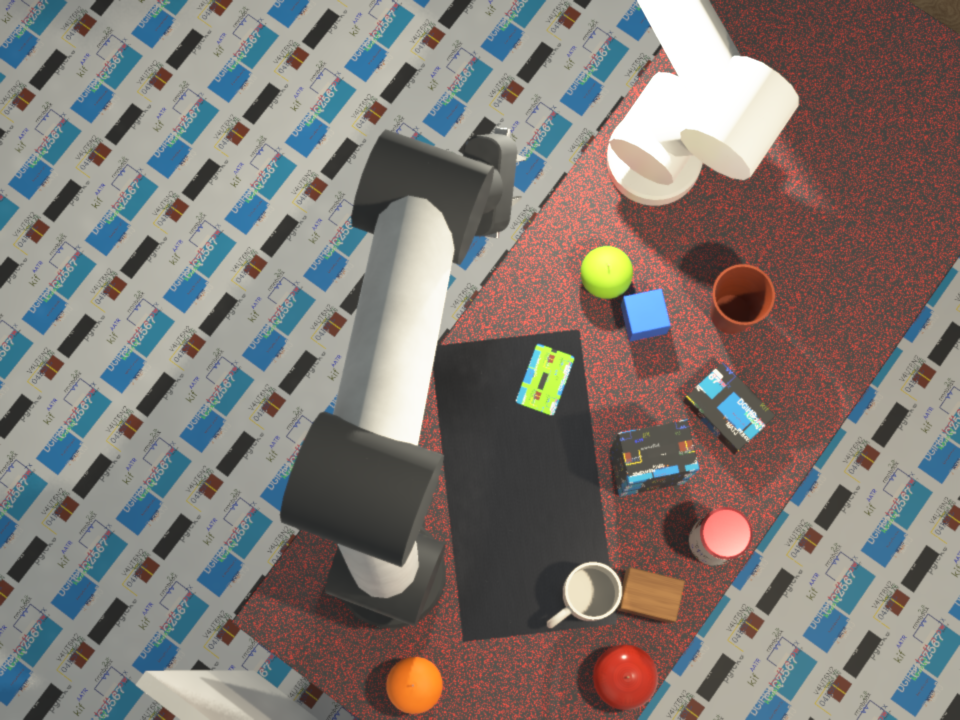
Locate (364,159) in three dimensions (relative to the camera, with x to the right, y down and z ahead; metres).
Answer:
(-0.207, -0.360, 2.854)

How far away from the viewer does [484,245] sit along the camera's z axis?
2.821 metres

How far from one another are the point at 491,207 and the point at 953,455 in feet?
4.247

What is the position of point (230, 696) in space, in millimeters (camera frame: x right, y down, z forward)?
(-339, 458, 2161)

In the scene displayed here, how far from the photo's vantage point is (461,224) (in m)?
1.615

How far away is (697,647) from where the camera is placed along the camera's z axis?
8.803 ft

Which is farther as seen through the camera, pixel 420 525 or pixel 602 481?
pixel 602 481

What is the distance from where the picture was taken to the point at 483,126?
2864 millimetres

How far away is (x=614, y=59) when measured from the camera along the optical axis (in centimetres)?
288.6

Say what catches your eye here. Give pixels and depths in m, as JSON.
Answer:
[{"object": "mug", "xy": [589, 593], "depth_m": 2.092}, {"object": "block", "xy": [651, 595], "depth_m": 2.027}]

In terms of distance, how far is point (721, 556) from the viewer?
78.11 inches

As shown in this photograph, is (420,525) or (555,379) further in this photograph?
(555,379)

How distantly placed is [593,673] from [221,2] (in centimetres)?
150.5

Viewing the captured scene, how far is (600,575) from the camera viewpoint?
2096mm

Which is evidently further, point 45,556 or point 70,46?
point 70,46

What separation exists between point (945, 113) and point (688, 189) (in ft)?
1.253

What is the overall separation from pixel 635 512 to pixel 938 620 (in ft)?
2.758

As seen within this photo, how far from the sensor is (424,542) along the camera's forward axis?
196.3 cm
